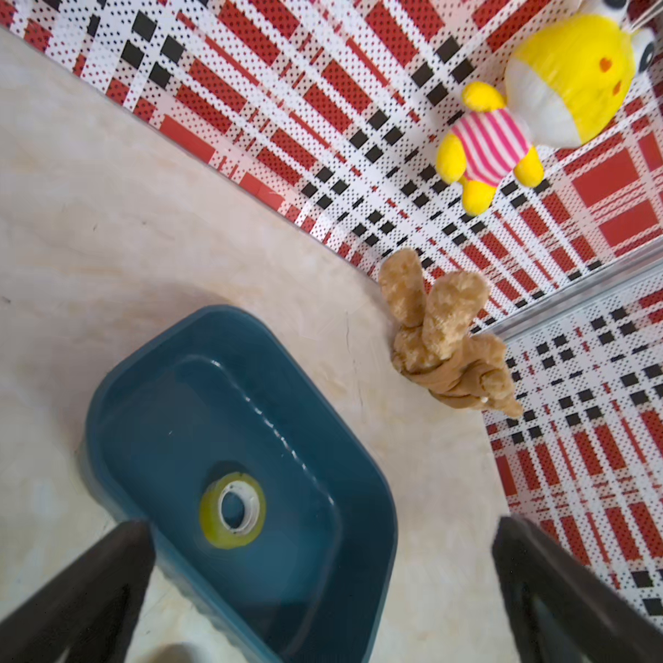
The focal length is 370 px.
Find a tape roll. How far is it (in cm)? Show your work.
Position in the image: (237, 484)
Edge pixels: (199, 510), (265, 510)
Size in the image = 265 - 199 = 66 px
Real size: about 5.1 cm
Distance from the camera = focal length * real size / size in the image = 370 * 5.1 / 66 = 28.6 cm
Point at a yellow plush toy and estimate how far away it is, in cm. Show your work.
Position in the image: (572, 67)
Edge pixels: (510, 58), (578, 146)
Size in the image = sqrt((578 - 510)^2 + (146 - 58)^2) = 111 px
Real size: about 10.9 cm
Distance from the camera = focal length * real size / size in the image = 370 * 10.9 / 111 = 36.3 cm
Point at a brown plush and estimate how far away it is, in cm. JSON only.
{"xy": [454, 362], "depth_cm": 52.8}
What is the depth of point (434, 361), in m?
0.531
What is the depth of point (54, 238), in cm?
29.6
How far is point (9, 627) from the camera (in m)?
0.060
